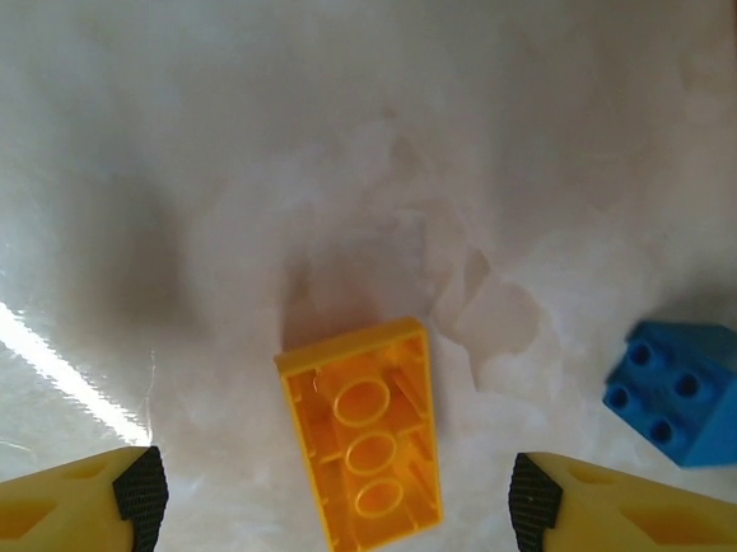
Would a left-to-right scan of this photo reach the orange-yellow brick @ 358,388 before the blue brick @ 677,386?
Answer: Yes.
Suppose wrapping paper unrolled sideways across the frame reached the blue brick @ 677,386 first and the orange-yellow brick @ 358,388 second. Which edge, right or left, did it start at?
Answer: Right.
